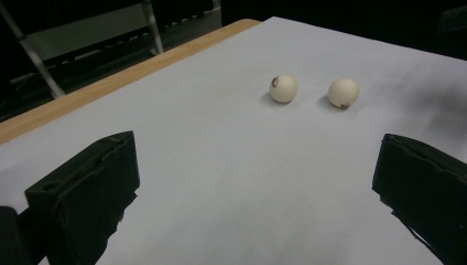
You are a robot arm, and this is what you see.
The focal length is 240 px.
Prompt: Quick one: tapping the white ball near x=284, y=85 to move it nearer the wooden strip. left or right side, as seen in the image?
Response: Right

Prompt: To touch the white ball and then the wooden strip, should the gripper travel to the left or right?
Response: Left

